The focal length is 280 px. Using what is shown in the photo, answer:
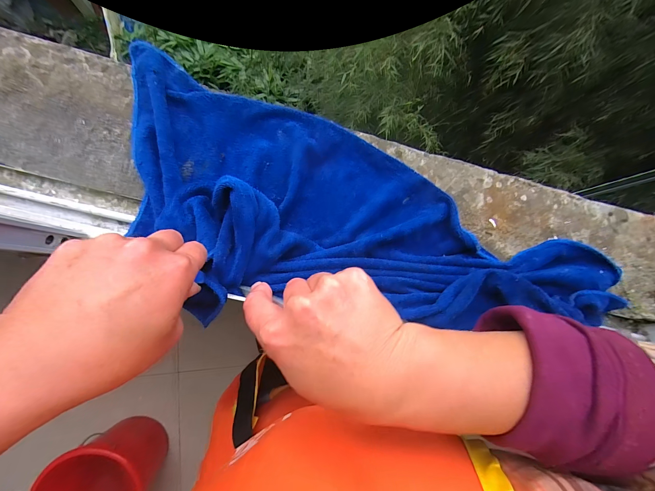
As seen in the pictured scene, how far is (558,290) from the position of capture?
0.291m

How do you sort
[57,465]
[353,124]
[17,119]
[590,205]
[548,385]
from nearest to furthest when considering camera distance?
1. [548,385]
2. [17,119]
3. [590,205]
4. [57,465]
5. [353,124]

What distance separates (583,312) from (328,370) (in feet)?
0.933

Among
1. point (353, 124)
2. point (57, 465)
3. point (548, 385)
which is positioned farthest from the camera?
point (353, 124)

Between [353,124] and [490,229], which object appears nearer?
[490,229]

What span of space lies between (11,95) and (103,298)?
0.886 ft

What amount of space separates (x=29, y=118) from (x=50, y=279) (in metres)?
0.225

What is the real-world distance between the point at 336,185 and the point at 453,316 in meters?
0.171

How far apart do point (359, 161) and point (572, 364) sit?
0.230 m

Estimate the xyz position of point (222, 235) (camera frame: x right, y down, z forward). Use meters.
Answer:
(-0.088, -0.009, 0.237)

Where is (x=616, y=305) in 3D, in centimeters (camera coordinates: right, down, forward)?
(29.2, 6.0, 28.6)

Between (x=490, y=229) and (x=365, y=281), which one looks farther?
(x=490, y=229)

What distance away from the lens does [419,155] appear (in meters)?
0.310

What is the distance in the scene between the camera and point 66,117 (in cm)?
26.3

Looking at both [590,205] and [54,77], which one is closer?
[54,77]

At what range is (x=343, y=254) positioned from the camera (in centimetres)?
27.1

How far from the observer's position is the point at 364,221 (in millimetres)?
289

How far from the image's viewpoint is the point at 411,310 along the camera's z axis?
266 millimetres

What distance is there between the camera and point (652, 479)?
149 millimetres

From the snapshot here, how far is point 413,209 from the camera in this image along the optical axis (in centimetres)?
29.9

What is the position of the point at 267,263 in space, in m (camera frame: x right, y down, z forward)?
(-0.053, 0.015, 0.250)

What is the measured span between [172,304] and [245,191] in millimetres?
107

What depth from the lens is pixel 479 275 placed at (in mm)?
272
